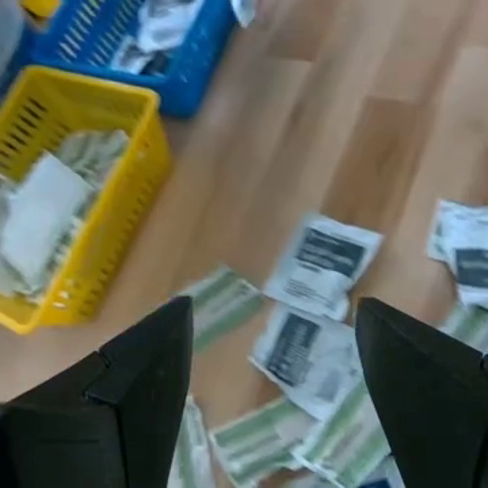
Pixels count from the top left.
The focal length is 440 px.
Moving the white square packet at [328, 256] toward the yellow bin at [60, 102]: is that a move to the left or to the right in this view? Left.
Is the green-and-white strip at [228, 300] sitting left or right of the white square packet in the photo? Left.
Down or up in the picture: which way must the yellow bin at [60, 102] go to end up at the green-and-white strip? Down.
